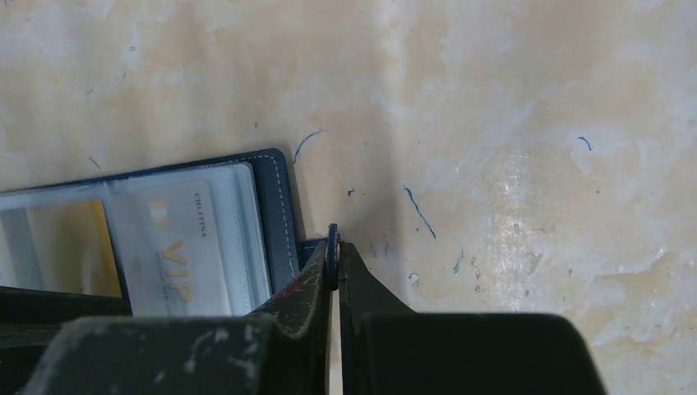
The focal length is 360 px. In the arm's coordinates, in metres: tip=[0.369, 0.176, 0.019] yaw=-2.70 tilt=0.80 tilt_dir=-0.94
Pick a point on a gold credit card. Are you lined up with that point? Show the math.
Gold credit card: pixel (163, 214)
Going straight down, the gripper lands at: (341, 246)
Offset right in the image: about -0.077 m
Offset up in the image: about 0.013 m
Image right, in the arm's axes = (cos(yaw), sin(yaw)) = (cos(-2.70), sin(-2.70)) = (-0.904, -0.427)
Image up, in the arm's axes = (-sin(yaw), cos(yaw)) = (0.427, -0.904)
Move = offset right * image right + offset up * image up = -0.077 * (-0.904, -0.427) + 0.013 * (0.427, -0.904) = (0.075, 0.021) m
New position = tip + move = (0.369, 0.176) + (0.075, 0.021) = (0.444, 0.197) m
Length of the move = sqrt(0.075^2 + 0.021^2) = 0.078 m
Lined up (within 0.02 m)? 0.078 >= 0.02, so no
